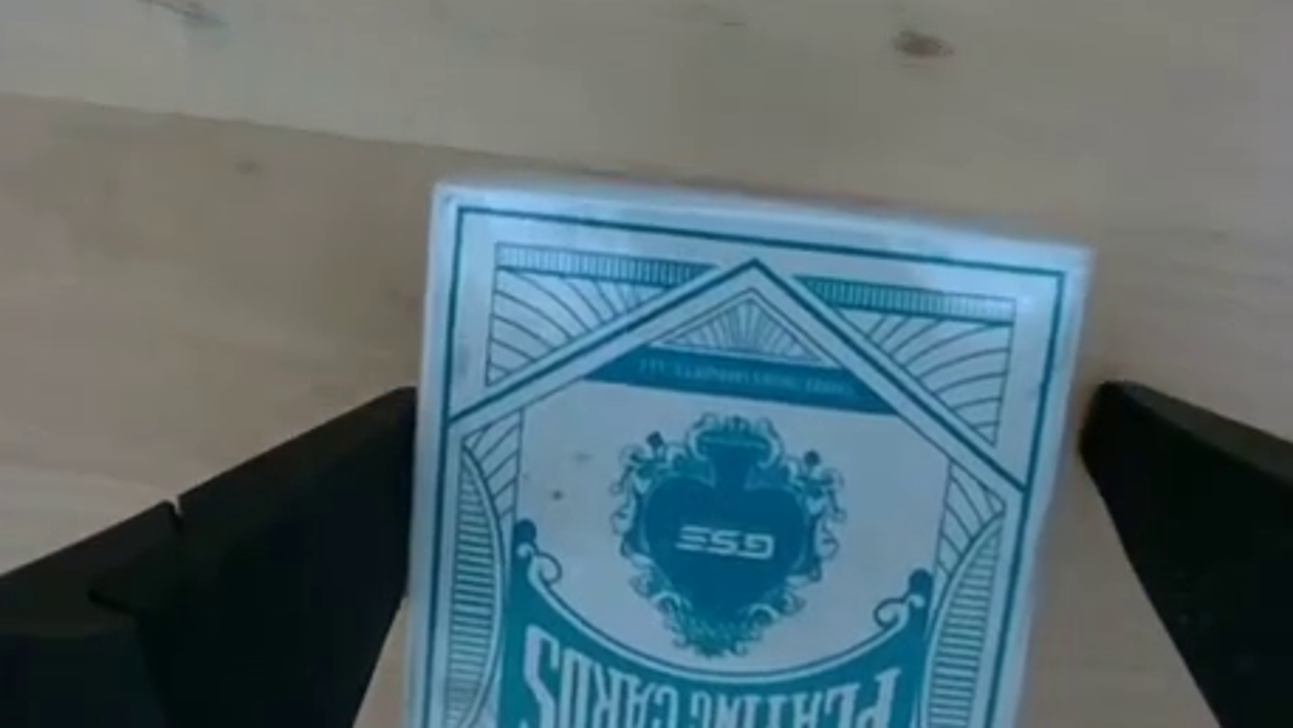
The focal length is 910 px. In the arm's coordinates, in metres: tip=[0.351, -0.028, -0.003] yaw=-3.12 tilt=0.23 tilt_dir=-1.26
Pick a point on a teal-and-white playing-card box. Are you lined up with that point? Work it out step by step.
Teal-and-white playing-card box: at (755, 514)
Spot straight below the gripper: (763, 419)
Error right in the image ≈ -0.001 m
Error up in the image ≈ -0.004 m
Image right, in the arm's axes = (cos(yaw), sin(yaw)) = (cos(-3.12), sin(-3.12)) = (-1.000, -0.022)
Image up, in the arm's axes = (-sin(yaw), cos(yaw)) = (0.022, -1.000)
Move = error right × image right + error up × image up = -0.001 × (-1.000, -0.022) + (-0.004) × (0.022, -1.000) = (0.001, 0.004) m
New position = tip + move = (0.351, -0.028) + (0.001, 0.004) = (0.352, -0.024) m
Length of the move = √(0.001² + 0.004²) = 0.004 m
Lined up (within 0.02 m)? 0.004 < 0.02, so yes
